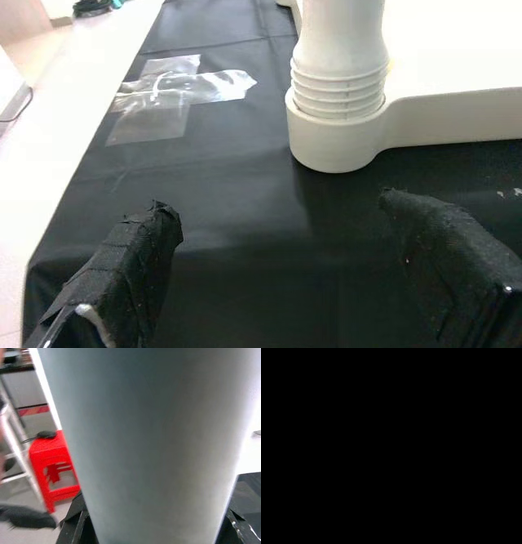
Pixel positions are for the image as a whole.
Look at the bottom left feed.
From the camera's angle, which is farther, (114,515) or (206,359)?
(114,515)

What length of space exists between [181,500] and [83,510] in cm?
4.1

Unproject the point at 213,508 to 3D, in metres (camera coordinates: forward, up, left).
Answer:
(0.056, -0.022, -0.028)

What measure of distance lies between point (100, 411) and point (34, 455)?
95.1 cm

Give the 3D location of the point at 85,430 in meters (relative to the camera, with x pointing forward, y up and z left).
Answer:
(0.046, 0.004, 0.013)

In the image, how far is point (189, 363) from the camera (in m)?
0.035

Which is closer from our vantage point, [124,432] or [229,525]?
[124,432]

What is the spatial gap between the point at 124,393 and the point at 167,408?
0.011m

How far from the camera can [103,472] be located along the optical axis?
50mm

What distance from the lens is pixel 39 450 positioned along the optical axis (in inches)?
33.43

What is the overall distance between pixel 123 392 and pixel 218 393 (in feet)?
0.074

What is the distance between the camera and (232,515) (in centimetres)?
6.6

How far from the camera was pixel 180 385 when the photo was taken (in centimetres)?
3.7

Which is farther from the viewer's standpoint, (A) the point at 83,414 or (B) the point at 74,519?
(B) the point at 74,519

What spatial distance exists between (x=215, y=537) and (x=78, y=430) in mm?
67

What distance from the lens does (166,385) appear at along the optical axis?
3.7 cm

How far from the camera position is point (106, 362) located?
3.7 centimetres

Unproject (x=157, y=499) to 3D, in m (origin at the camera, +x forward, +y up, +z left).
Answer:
(0.051, -0.017, -0.008)

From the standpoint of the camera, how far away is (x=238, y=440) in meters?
0.047

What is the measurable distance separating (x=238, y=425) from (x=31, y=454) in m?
0.964

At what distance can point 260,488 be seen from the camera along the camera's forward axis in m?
1.009
